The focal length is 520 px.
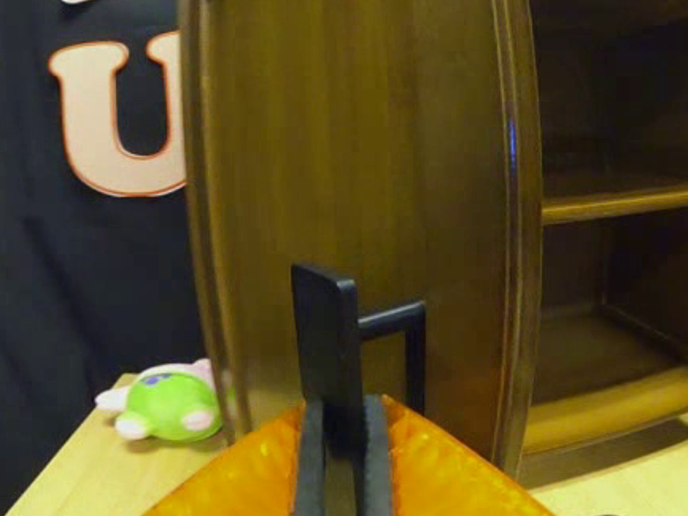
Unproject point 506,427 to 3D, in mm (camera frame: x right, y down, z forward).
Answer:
(50, 63, 148)

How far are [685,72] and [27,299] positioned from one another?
117.0cm

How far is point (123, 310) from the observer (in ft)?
3.042

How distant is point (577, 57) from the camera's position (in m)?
0.642

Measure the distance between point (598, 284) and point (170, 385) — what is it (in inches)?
27.59

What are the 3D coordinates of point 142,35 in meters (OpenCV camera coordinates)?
(-0.351, -0.420, 0.742)

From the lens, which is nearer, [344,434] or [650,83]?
[344,434]

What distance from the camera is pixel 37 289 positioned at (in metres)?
0.887

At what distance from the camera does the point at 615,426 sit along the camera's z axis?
47.0 cm

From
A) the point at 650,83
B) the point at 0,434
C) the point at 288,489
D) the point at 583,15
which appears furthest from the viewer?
the point at 0,434

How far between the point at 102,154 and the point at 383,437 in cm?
84.5

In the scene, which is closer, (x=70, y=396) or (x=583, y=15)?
(x=583, y=15)

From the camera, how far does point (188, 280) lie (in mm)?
898

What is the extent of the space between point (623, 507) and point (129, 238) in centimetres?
88.5

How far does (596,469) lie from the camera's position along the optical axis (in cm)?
50.8

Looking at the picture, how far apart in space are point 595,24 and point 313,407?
64.3 centimetres

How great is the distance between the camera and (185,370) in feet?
2.319

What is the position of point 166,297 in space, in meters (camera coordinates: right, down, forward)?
(-0.331, 0.093, 0.913)

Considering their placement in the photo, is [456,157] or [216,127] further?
[216,127]

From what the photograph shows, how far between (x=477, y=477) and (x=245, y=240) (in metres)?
0.252

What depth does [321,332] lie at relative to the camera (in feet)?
0.464

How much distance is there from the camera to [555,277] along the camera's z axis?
0.795 m

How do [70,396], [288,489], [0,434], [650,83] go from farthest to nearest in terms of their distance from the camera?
[70,396], [0,434], [650,83], [288,489]
